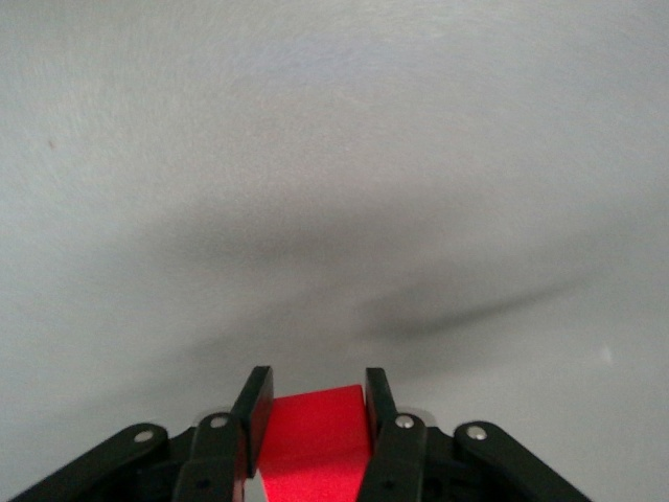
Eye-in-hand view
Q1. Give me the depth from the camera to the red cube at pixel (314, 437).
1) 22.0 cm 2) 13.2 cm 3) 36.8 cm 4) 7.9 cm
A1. 2

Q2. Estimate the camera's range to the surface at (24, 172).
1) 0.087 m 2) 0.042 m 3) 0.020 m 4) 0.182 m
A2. 4

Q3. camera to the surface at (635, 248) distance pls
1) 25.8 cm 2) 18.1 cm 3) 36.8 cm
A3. 2

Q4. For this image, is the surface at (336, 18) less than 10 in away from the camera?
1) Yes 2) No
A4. 1

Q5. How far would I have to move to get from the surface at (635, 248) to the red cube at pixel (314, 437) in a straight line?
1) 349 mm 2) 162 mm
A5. 2

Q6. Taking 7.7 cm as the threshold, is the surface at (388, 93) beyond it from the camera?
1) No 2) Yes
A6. 2

